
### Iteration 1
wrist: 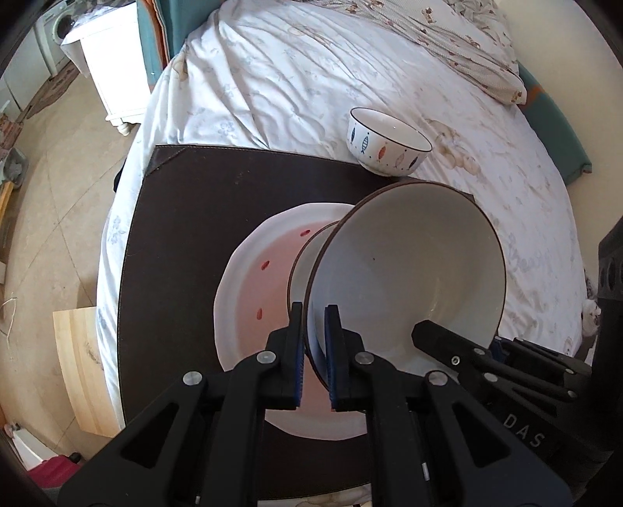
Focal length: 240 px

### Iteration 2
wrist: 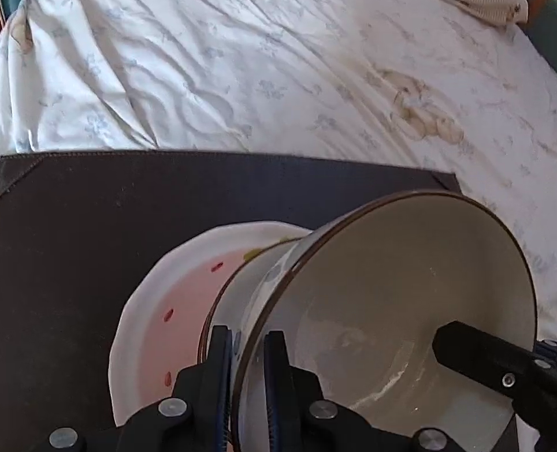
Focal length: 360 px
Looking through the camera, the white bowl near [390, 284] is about 136 mm away.
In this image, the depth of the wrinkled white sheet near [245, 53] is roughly 379 mm.
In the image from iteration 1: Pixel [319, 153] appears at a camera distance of 284 mm.
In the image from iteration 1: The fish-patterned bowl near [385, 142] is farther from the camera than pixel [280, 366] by 156 mm.
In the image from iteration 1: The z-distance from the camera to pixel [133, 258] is 188 mm.
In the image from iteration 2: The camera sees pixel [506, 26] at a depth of 830 mm.
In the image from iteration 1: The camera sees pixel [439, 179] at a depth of 336 mm.
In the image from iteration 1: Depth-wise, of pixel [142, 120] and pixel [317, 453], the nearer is pixel [317, 453].
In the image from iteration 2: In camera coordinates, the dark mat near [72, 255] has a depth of 227 mm.
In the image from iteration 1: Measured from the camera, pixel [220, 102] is 265 mm away.
